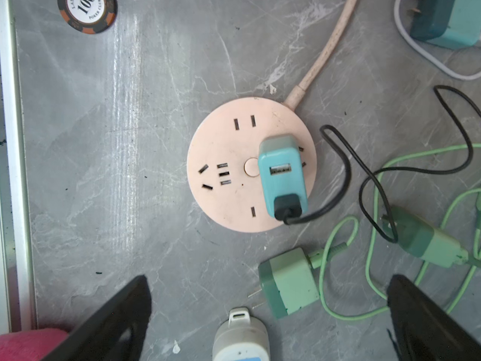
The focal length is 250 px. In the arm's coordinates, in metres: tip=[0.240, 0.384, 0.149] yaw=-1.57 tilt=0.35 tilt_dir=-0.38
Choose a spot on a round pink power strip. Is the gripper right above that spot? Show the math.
Round pink power strip: pixel (229, 167)
Going straight down, the gripper lands at: (253, 194)
Error right in the image ~ -0.019 m
Error up in the image ~ 0.020 m
Image right, in the arm's axes = (cos(yaw), sin(yaw)) = (cos(-1.57), sin(-1.57)) = (0.001, -1.000)
Image up, in the arm's axes = (-sin(yaw), cos(yaw)) = (1.000, 0.001)
Move = error right * image right + error up * image up = -0.019 * (0.001, -1.000) + 0.020 * (1.000, 0.001) = (0.020, 0.019) m
Target = tip + move = (0.240, 0.384) + (0.020, 0.019) = (0.260, 0.403) m
Length of the move = sqrt(0.020**2 + 0.019**2) = 0.028 m
Lined up (within 0.02 m)? 0.028 >= 0.02, so no
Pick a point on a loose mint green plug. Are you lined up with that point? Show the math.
Loose mint green plug: pixel (290, 286)
Going straight down, the gripper lands at: (253, 194)
Error right in the image ~ 0.031 m
Error up in the image ~ -0.079 m
Image right, in the arm's axes = (cos(yaw), sin(yaw)) = (cos(-1.57), sin(-1.57)) = (0.001, -1.000)
Image up, in the arm's axes = (-sin(yaw), cos(yaw)) = (1.000, 0.001)
Move = error right * image right + error up * image up = 0.031 * (0.001, -1.000) + (-0.079) * (1.000, 0.001) = (-0.079, -0.031) m
Target = tip + move = (0.240, 0.384) + (-0.079, -0.031) = (0.161, 0.353) m
Length of the move = sqrt((-0.079)**2 + (-0.031)**2) = 0.085 m
Lined up (within 0.02 m)? 0.085 >= 0.02, so no
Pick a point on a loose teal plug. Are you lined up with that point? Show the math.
Loose teal plug: pixel (451, 14)
Going straight down, the gripper lands at: (253, 194)
Error right in the image ~ 0.152 m
Error up in the image ~ 0.128 m
Image right, in the arm's axes = (cos(yaw), sin(yaw)) = (cos(-1.57), sin(-1.57)) = (0.001, -1.000)
Image up, in the arm's axes = (-sin(yaw), cos(yaw)) = (1.000, 0.001)
Move = error right * image right + error up * image up = 0.152 * (0.001, -1.000) + 0.128 * (1.000, 0.001) = (0.128, -0.152) m
Target = tip + move = (0.240, 0.384) + (0.128, -0.152) = (0.368, 0.232) m
Length of the move = sqrt(0.128**2 + (-0.152)**2) = 0.199 m
Lined up (within 0.02 m)? 0.199 >= 0.02, so no
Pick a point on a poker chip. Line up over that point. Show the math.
Poker chip: pixel (86, 2)
Going straight down, the gripper lands at: (253, 194)
Error right in the image ~ -0.122 m
Error up in the image ~ 0.133 m
Image right, in the arm's axes = (cos(yaw), sin(yaw)) = (cos(-1.57), sin(-1.57)) = (0.001, -1.000)
Image up, in the arm's axes = (-sin(yaw), cos(yaw)) = (1.000, 0.001)
Move = error right * image right + error up * image up = -0.122 * (0.001, -1.000) + 0.133 * (1.000, 0.001) = (0.133, 0.122) m
Target = tip + move = (0.240, 0.384) + (0.133, 0.122) = (0.373, 0.506) m
Length of the move = sqrt(0.133**2 + 0.122**2) = 0.180 m
Lined up before the move (within 0.02 m)? 0.180 >= 0.02, so no
